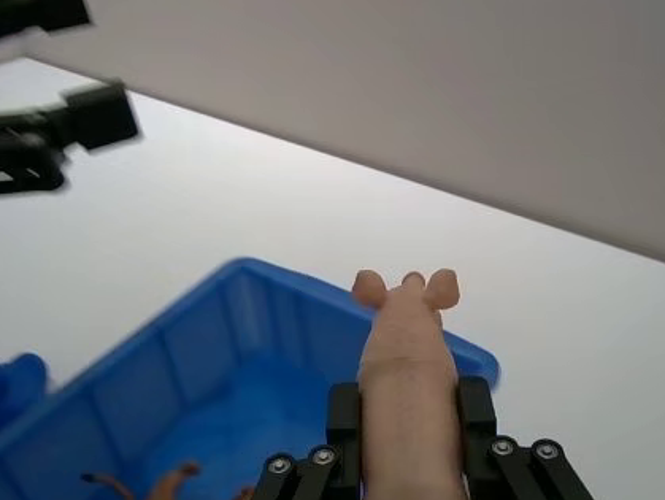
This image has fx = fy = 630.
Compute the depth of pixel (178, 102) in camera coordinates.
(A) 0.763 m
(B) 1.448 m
A
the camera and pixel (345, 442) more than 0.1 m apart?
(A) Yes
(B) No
A
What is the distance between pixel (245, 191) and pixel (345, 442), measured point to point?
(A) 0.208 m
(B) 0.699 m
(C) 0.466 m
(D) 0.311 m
C
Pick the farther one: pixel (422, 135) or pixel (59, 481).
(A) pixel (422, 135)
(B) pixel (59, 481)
A
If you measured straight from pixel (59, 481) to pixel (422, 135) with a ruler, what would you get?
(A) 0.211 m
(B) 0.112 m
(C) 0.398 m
C
